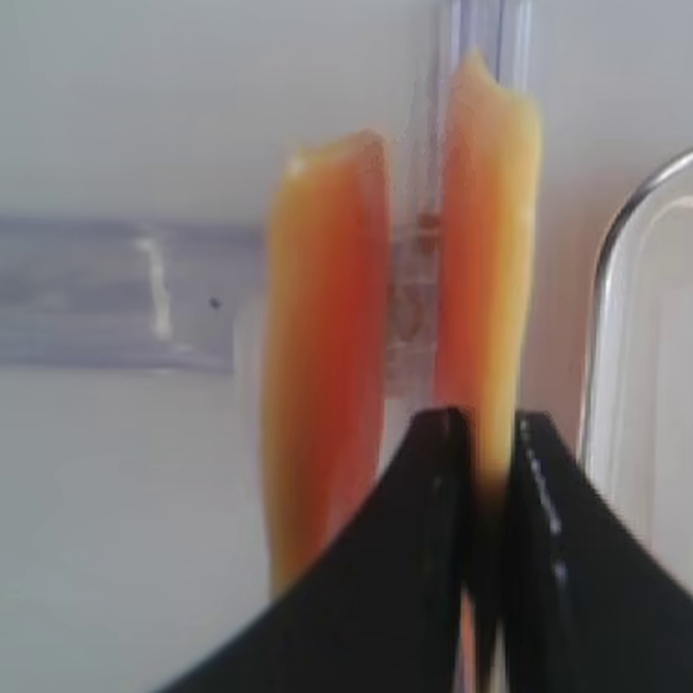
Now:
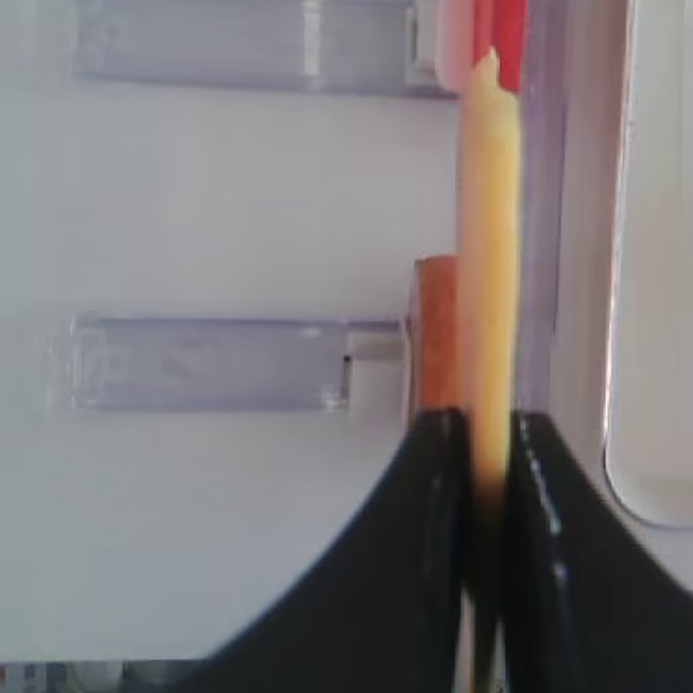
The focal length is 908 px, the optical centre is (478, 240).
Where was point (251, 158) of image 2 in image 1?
out of view
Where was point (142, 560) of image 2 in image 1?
out of view
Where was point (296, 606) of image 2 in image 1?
on the gripper
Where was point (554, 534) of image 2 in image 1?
on the gripper
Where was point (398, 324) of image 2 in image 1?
out of view
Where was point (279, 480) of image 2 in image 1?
out of view
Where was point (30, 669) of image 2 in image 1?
out of view
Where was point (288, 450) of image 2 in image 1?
out of view
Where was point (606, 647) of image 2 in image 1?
on the gripper
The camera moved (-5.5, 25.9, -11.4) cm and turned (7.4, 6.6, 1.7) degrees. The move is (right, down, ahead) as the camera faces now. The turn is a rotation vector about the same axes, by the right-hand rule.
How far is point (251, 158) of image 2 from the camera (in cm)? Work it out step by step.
Same point in image 1: out of view, so can't triangulate
Estimated depth ≈ 32.0 cm
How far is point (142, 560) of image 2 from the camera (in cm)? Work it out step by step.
Same point in image 1: out of view, so can't triangulate
Estimated depth ≈ 32.7 cm
